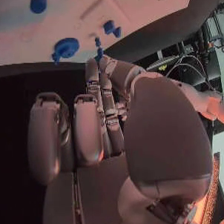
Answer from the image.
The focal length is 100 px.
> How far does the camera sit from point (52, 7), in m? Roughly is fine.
The depth is 0.11m.
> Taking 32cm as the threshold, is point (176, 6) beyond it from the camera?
No
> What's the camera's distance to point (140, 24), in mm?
The depth is 233mm.
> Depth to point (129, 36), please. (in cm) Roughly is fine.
Depth: 29cm.
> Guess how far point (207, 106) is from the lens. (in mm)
333mm from the camera.
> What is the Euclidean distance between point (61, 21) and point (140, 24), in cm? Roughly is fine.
~21cm
